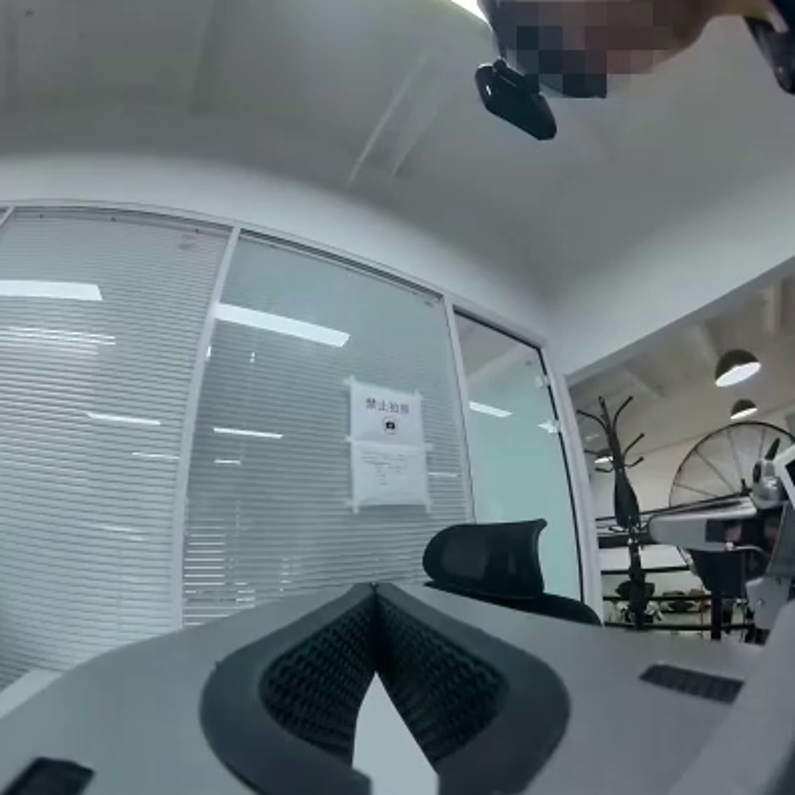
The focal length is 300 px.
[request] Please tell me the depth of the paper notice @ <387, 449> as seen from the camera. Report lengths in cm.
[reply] About 109.2 centimetres.
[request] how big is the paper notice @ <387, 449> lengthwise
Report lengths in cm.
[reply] About 44.0 centimetres.
